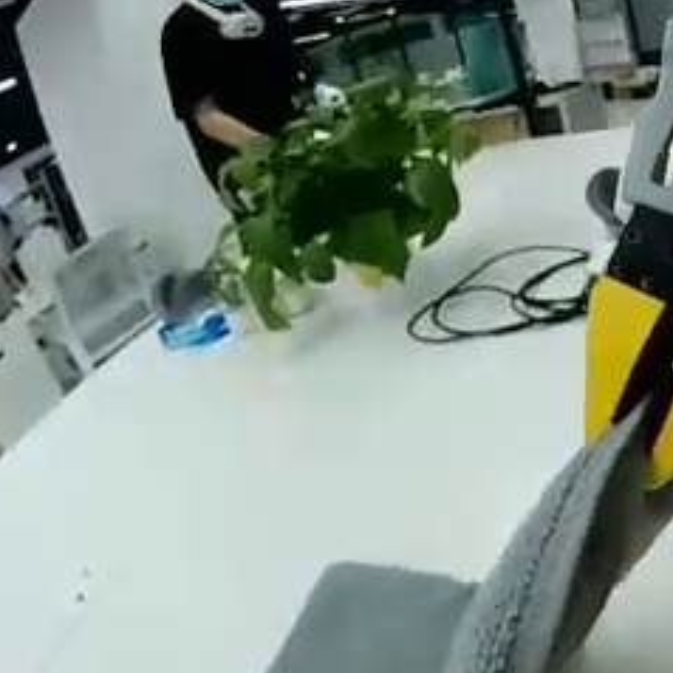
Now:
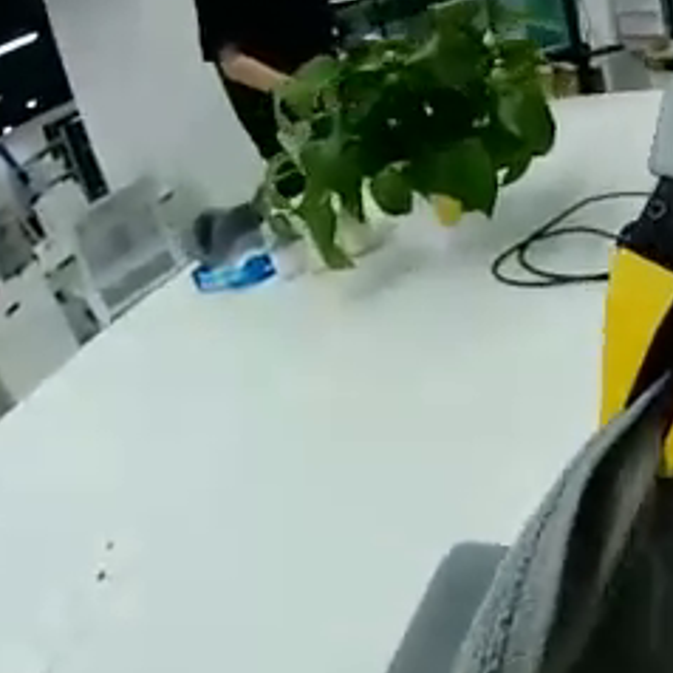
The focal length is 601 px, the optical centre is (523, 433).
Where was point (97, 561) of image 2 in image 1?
[75, 586]
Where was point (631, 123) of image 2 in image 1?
[556, 173]
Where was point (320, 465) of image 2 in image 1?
[252, 505]
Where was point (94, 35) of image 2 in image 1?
[70, 82]
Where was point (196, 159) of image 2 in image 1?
[174, 206]
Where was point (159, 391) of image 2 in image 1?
[129, 442]
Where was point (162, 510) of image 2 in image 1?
[129, 544]
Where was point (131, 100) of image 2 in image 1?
[107, 148]
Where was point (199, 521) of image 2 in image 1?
[157, 553]
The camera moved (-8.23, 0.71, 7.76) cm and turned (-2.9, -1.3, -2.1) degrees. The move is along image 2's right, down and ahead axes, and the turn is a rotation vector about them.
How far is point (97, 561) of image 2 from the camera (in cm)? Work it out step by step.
Match in image 1: (75, 586)
Lens distortion: too large to triangulate
Depth by eye ≈ 38.6 cm
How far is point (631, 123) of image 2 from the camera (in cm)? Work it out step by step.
Match in image 1: (556, 173)
Lens distortion: too large to triangulate
Depth by eye ≈ 115.5 cm
